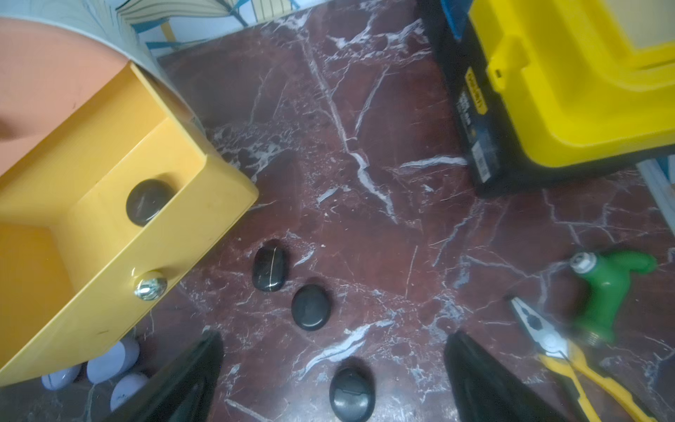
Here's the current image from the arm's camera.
Taking 16 centimeters as the threshold, is the surface at (175, 130) beyond it from the camera?
1) No
2) Yes
Answer: 2)
Is the surface at (179, 248) nearer to the camera than the surface at (239, 25), or the other way round?
1) the surface at (179, 248)
2) the surface at (239, 25)
Answer: 1)
Estimate the camera's range to the surface at (123, 352).
1) 53 centimeters
2) 90 centimeters
3) 31 centimeters
Answer: 3)
How far back from the surface at (428, 165) is the surface at (339, 33) along the optical axis?
1) 9 centimeters
2) 5 centimeters
Answer: 1)
Next, the distance between the surface at (339, 33) and the surface at (428, 165).
1) 27 centimeters
2) 17 centimeters
Answer: 1)
What's the distance from my viewpoint to the surface at (602, 71)?
1) 13 centimeters
2) 21 centimeters
Answer: 1)
